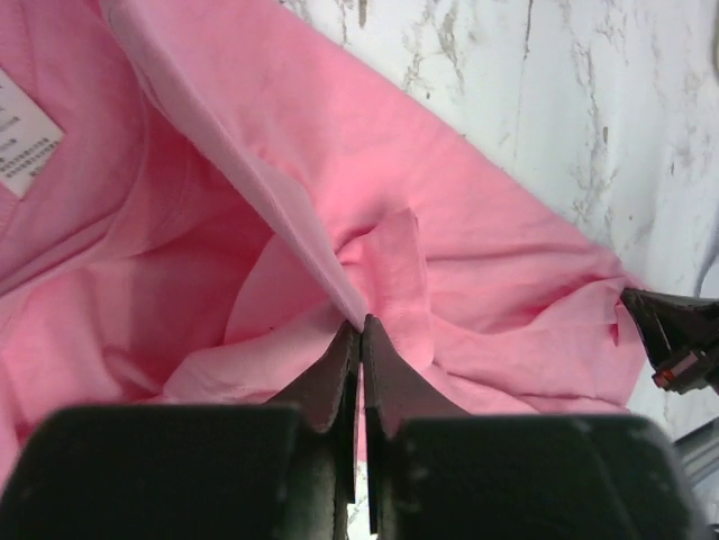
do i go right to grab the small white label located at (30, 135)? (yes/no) No
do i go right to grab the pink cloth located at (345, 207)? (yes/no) No
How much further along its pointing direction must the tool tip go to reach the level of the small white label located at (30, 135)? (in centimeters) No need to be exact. 8 centimeters
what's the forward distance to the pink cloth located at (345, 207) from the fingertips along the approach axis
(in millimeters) 111 millimeters
